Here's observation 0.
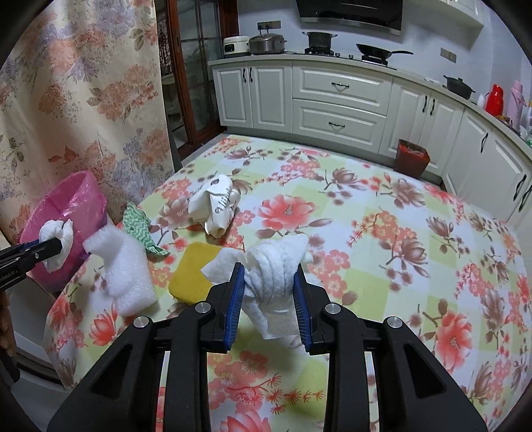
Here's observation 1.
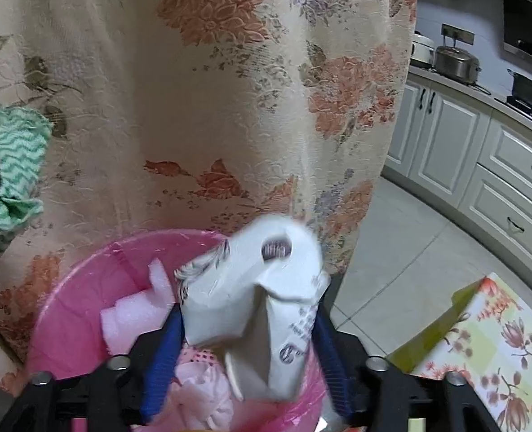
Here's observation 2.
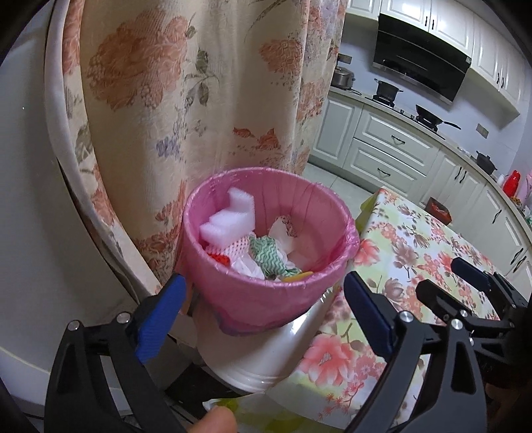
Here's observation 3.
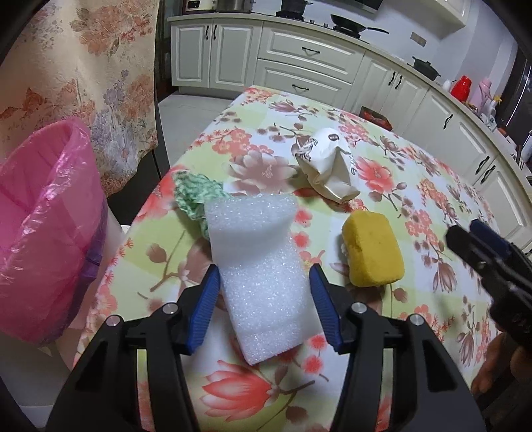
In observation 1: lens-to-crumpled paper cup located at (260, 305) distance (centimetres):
10
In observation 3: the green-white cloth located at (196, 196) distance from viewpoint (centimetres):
16
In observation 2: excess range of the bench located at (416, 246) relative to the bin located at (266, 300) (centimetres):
18
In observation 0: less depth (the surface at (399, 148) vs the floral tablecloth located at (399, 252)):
floral tablecloth located at (399, 252)
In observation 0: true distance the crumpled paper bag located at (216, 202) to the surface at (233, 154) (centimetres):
20
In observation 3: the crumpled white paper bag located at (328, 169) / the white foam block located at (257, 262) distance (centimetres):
13
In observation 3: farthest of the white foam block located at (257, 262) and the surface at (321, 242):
surface at (321, 242)
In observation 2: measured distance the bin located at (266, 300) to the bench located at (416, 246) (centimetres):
39
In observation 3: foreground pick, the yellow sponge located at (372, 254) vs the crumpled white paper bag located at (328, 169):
yellow sponge
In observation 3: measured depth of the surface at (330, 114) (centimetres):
34
